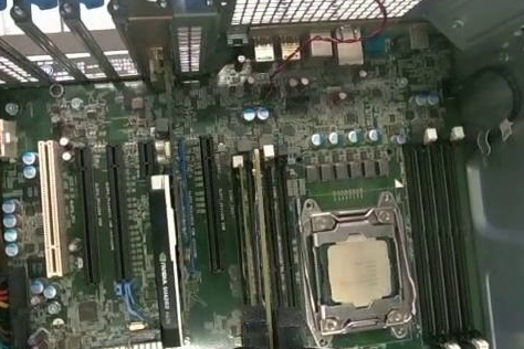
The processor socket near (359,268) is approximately seven centimetres in width.
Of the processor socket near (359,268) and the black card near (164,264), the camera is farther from the processor socket.
